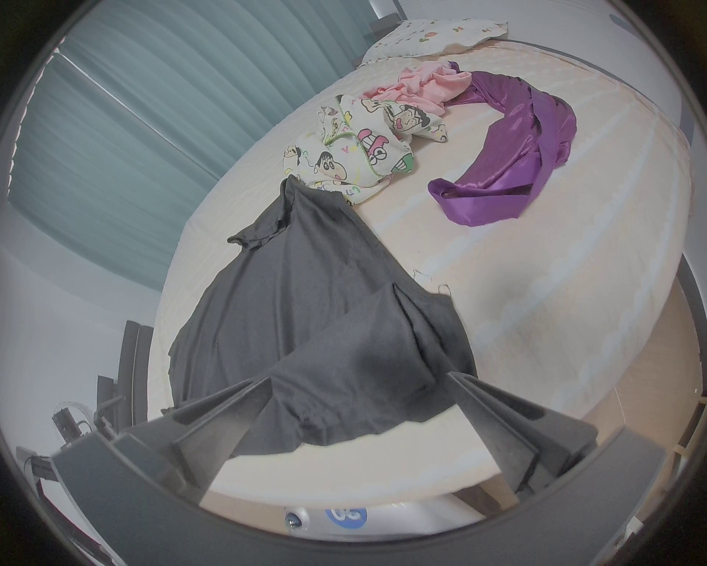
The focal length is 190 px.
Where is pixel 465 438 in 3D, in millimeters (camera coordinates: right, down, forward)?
(82, 113, 103)

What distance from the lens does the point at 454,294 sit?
15.0 cm

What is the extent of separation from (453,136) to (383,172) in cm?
13.7

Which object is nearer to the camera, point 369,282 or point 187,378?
point 369,282

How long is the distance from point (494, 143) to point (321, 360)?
303 mm

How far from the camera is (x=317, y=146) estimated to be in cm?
22.2

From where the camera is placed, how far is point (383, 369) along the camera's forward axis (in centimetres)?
14.3

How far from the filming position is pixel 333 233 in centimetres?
23.0

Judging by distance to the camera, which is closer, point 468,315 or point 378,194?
point 468,315

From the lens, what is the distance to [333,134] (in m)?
0.220

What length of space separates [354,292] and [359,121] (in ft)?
0.631

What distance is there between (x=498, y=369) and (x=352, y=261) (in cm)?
16.6

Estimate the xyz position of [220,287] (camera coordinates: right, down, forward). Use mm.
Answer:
(-264, 7, 334)

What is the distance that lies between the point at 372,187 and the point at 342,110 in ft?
0.357

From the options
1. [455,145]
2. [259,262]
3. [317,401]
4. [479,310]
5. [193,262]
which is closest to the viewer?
[479,310]

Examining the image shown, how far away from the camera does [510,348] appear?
11.3 centimetres

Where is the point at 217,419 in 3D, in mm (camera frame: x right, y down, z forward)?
(-48, 48, 50)

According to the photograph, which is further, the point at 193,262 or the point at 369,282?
the point at 193,262

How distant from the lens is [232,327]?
27.3cm

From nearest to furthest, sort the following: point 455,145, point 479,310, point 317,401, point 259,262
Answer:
point 479,310 → point 317,401 → point 455,145 → point 259,262

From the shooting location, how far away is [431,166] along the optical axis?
0.212 metres

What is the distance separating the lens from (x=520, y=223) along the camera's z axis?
5.45 inches

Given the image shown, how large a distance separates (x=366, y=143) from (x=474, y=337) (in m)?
0.221
